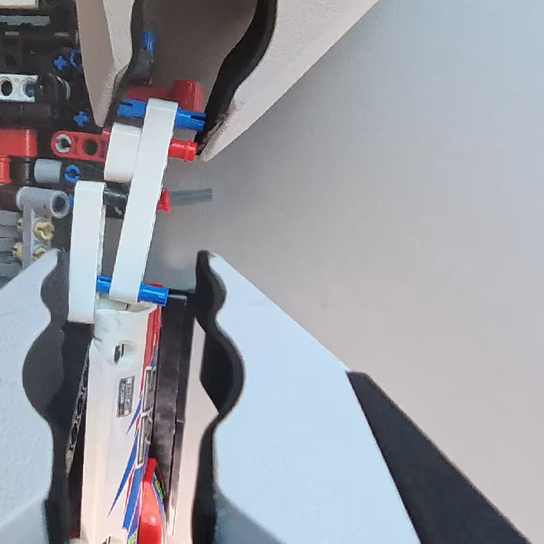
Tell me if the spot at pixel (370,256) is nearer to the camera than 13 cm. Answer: No
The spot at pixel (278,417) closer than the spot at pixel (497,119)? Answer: Yes
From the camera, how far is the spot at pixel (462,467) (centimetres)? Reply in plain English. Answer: Roughly 20.8 cm.
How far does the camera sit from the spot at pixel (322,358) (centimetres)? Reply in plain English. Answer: I'd estimate 10.0 cm.
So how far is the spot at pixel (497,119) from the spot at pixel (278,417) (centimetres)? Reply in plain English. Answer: It comes to 13.9 cm.
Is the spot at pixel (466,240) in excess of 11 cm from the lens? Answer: Yes
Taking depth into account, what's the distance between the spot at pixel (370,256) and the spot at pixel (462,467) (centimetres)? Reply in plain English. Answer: Close to 8.2 cm.
